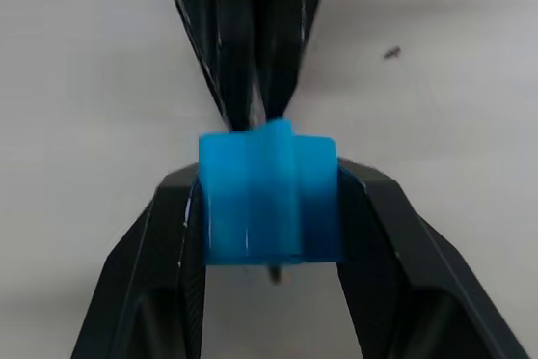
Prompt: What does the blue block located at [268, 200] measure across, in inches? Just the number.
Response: 1.1

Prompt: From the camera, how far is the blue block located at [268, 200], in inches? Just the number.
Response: 3.0

